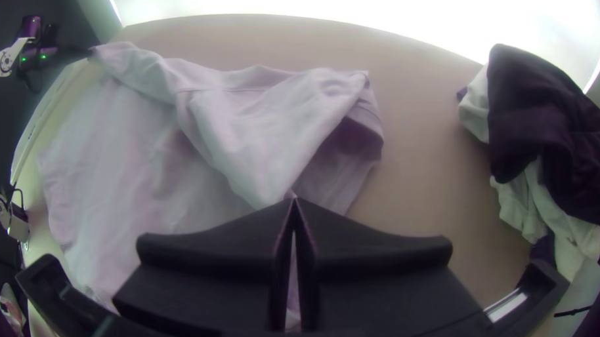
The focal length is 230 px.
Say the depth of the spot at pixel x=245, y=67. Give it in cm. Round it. I'd estimate 29 centimeters.
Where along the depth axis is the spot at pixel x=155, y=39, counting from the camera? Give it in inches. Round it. 15 inches.
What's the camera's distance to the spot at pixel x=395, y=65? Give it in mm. Its depth is about 278 millimeters.
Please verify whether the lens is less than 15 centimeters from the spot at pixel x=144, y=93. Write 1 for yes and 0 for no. 0
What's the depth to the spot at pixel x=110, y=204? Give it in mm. The camera is 211 millimeters from the spot at pixel x=110, y=204.
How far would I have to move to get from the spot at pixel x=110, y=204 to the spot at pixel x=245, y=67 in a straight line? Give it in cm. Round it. I get 27 centimeters.
